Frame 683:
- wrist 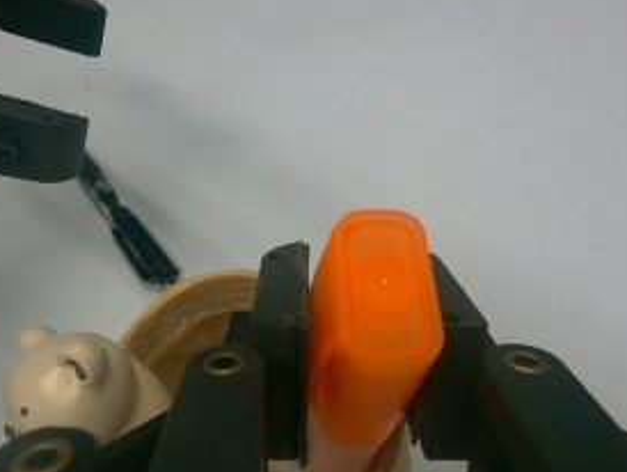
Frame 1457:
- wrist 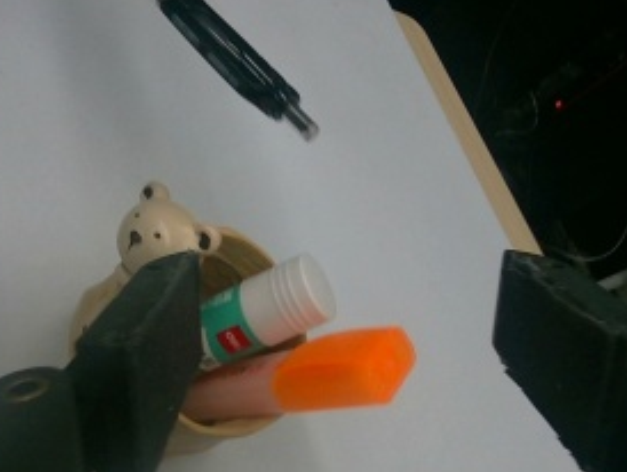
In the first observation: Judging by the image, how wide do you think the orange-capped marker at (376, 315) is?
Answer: 1.9 cm.
